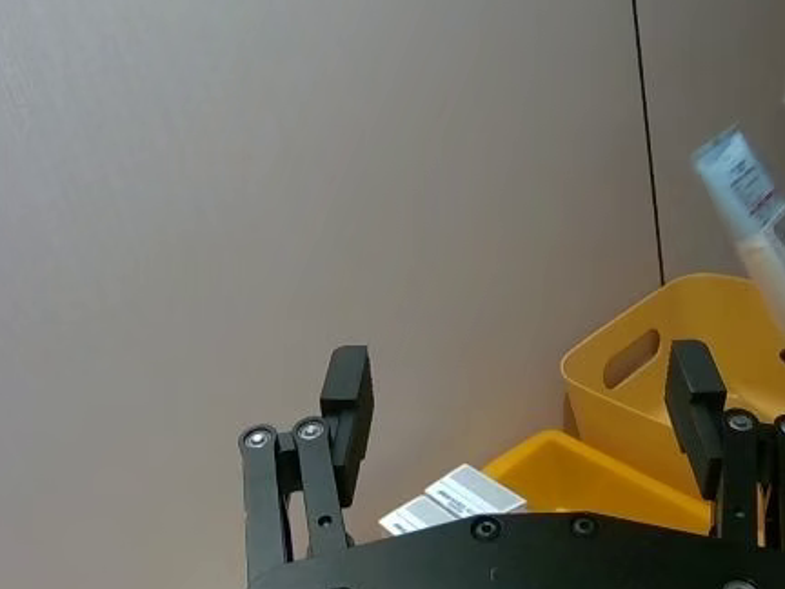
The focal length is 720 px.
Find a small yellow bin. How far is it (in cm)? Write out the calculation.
Pixel: (553, 469)
Edges: (492, 463), (675, 489)
Size in pixels = √((675 − 492)² + (489 − 463)²) = 185 px
True size ≈ 13.5 cm
Distance = focal length × true size / size in pixels = 720 × 13.5 / 185 = 52.5 cm
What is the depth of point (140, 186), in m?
0.350
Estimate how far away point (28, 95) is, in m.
0.312
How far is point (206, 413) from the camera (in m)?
0.392
